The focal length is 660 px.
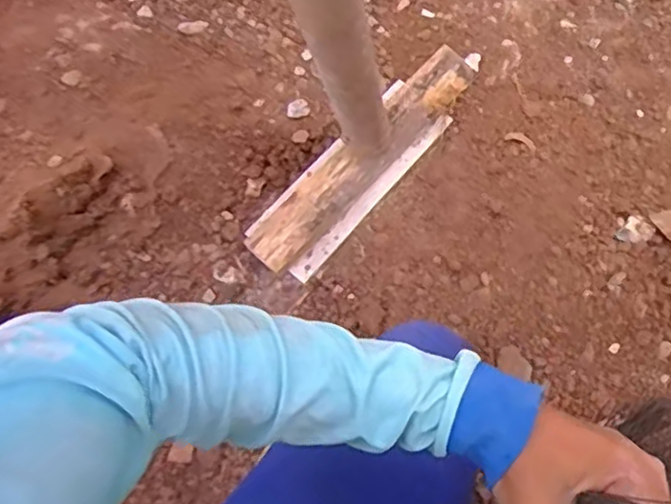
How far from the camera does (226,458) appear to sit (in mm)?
801

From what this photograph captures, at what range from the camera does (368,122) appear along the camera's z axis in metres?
0.75

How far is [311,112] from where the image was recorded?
0.90 meters

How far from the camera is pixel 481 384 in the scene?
0.39 meters

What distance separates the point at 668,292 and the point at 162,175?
0.65 metres

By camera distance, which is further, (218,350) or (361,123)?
(361,123)

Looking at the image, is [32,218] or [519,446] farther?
[32,218]

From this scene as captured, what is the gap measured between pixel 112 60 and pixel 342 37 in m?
0.43

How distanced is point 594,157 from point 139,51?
61.1 cm

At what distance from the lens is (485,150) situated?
85.8 cm

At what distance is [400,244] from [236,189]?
0.757 feet

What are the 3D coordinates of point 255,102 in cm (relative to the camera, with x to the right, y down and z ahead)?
(-10.2, -20.2, 91.6)

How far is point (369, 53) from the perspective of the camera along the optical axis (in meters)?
0.64

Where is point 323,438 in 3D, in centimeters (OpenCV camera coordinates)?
(-0.5, 10.9, 40.5)

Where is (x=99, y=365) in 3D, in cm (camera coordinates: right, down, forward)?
(-11.2, 5.5, 35.8)

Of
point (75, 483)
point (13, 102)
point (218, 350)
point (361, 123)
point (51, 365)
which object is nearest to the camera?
point (75, 483)

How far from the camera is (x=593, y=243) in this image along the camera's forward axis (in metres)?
0.79

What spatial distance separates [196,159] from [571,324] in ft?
1.70

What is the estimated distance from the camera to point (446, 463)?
54.3 centimetres

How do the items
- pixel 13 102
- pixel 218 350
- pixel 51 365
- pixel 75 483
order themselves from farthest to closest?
pixel 13 102 → pixel 218 350 → pixel 51 365 → pixel 75 483

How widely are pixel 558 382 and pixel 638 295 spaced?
0.483 ft

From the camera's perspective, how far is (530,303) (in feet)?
2.58

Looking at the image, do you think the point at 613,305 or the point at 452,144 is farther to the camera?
the point at 452,144
